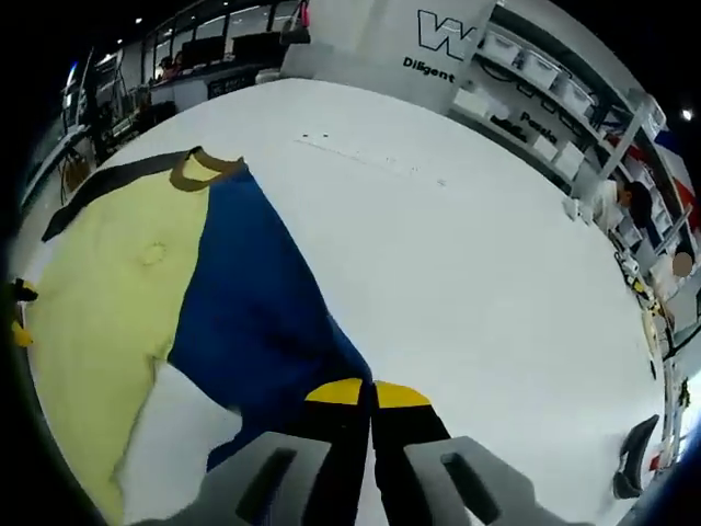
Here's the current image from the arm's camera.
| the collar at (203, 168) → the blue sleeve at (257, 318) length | 23.2 centimetres |
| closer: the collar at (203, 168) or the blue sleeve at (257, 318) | The blue sleeve |
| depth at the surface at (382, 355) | 15.5 centimetres |
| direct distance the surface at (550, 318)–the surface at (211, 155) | 51.2 centimetres |
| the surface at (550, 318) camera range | 21.4 centimetres |
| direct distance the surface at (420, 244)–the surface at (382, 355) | 12.0 centimetres |
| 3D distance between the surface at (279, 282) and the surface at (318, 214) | 9.2 centimetres |
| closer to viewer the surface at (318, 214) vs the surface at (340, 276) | The surface at (340, 276) |
